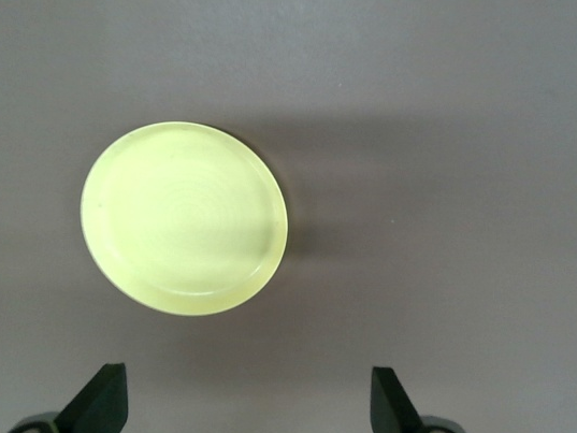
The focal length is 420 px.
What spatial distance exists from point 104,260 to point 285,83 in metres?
0.234

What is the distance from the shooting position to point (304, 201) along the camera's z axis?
15.24 inches

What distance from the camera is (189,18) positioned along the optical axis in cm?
33.8

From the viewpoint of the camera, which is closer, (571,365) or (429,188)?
(429,188)

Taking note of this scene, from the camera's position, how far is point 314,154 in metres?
0.374

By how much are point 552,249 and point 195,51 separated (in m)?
0.378

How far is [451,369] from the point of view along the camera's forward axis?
17.46 inches

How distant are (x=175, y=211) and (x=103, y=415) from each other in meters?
0.271

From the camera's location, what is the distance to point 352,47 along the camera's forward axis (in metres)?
0.346

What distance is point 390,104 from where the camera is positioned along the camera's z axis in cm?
36.0

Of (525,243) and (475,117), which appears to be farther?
(525,243)

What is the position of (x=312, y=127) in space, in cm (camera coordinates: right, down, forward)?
(2.1, -7.8, 36.6)

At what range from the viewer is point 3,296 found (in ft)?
1.365

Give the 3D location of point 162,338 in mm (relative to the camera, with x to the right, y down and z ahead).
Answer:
(-133, 129, 433)

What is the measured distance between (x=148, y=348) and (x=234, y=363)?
0.093 m

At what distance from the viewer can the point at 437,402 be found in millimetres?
457

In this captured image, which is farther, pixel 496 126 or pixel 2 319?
pixel 2 319

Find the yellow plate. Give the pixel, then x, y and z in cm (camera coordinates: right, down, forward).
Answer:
(186, 219), at (-9.6, 0.3, 38.9)
